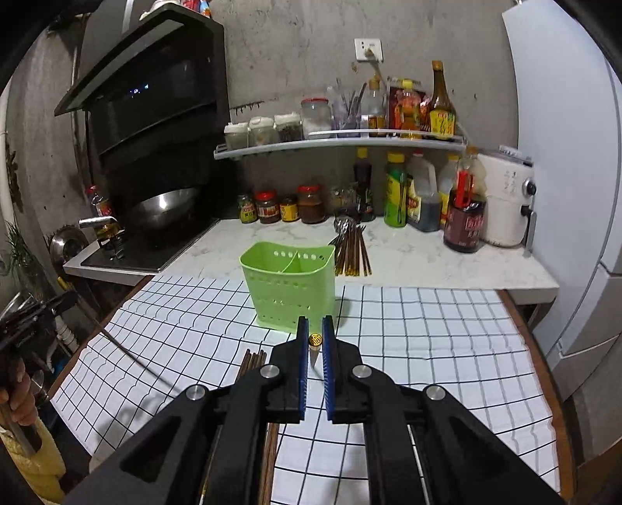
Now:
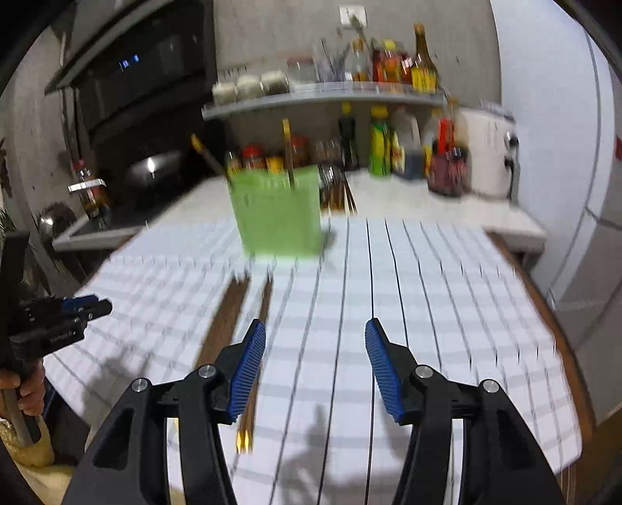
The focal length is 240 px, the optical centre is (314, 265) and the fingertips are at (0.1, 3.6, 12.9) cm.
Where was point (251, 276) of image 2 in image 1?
[266, 347]
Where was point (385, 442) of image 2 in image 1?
out of view
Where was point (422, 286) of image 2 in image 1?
[430, 359]
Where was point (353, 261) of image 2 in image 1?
[367, 330]
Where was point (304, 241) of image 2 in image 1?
[318, 313]
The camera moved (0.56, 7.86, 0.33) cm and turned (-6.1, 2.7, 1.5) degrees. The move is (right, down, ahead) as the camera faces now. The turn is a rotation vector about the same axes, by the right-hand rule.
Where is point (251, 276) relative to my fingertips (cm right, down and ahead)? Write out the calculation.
Match in image 1: (266, 347)
Lens distortion: too large to triangulate
Depth by eye ≈ 37.3 cm
Right of the camera ≈ -10.0 cm
Down from the camera ≈ 1.7 cm
From the fingertips = (right, down, depth) - fingertips = (-10.0, 1.7, 37.3) - (0.1, 3.6, 12.9) = (-10.1, -1.9, 24.4) cm
Between the fingers? no
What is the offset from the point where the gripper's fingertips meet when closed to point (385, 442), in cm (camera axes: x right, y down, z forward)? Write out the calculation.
Match in image 1: out of view, so can't triangulate
Depth by eye ≈ 16.5 cm
Right of the camera ≈ 6.4 cm
Down from the camera ≈ 16.0 cm
From the fingertips = (right, down, depth) - fingertips = (6.4, 16.0, 16.5) - (0.1, 3.6, 12.9) = (6.3, 12.4, 3.6) cm
Between the fingers? no
